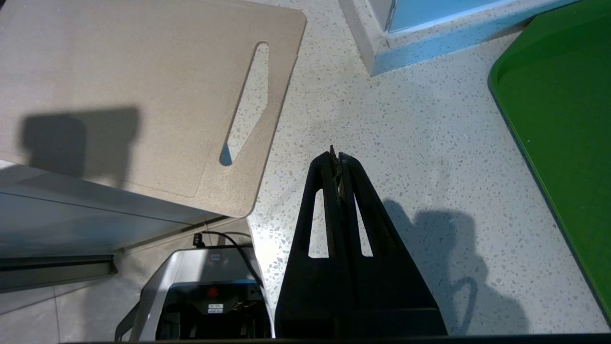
**i wonder if the slot handle is wider than 1 centimeter**
Yep.

**Work out how far the green tray is from the camera's viewpoint. I need it in centimetres.**
Approx. 29.5 centimeters.

**So how far away from us is the slot handle in this picture? I need it in centimetres.**
Approx. 31.7 centimeters.

**What is the distance between the green tray and the slot handle, measured point to point? I need it in centimetres.**
Approx. 31.2 centimeters.

**How long is the slot handle from one end to the other? I need it in centimetres.**
Approx. 12.5 centimeters.

